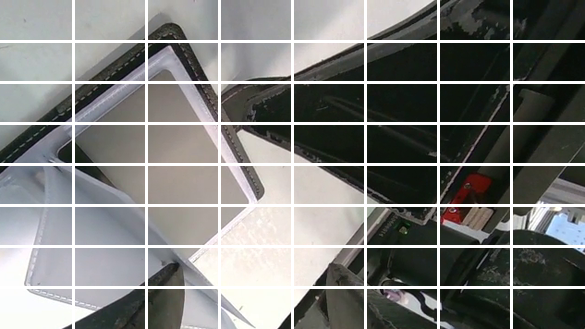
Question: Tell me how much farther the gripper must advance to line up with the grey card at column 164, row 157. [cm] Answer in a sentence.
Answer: For the fingertips to be even with the grey card at column 164, row 157, the arm must advance 5.1 cm.

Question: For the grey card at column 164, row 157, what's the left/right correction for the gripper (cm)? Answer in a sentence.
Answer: Taken left-right from the claw, the grey card at column 164, row 157 is located 3.9 cm left.

